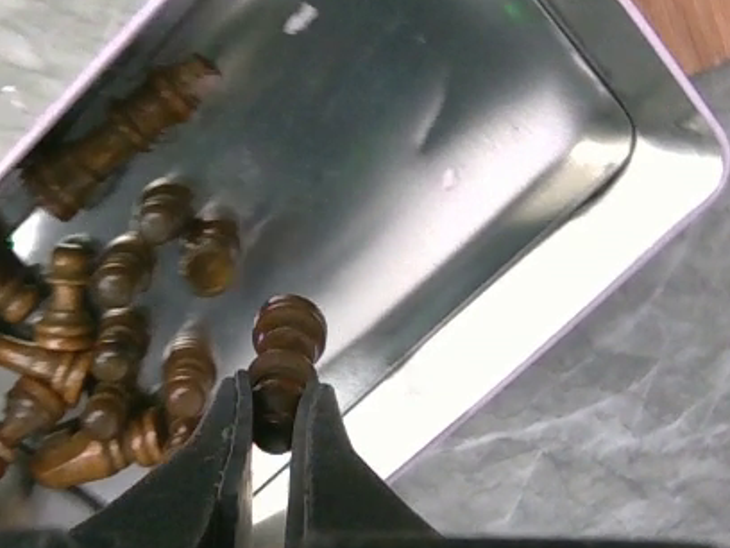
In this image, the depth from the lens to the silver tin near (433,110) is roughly 21 centimeters.
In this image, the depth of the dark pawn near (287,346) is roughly 15 centimeters.
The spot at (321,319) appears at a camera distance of 16 centimeters.
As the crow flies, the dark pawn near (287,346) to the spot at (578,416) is 13 centimeters.
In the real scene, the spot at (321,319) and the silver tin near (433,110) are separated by 8 centimeters, point to point.
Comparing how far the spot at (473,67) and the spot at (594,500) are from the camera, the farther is the spot at (594,500).
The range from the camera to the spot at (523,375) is 24 centimeters.
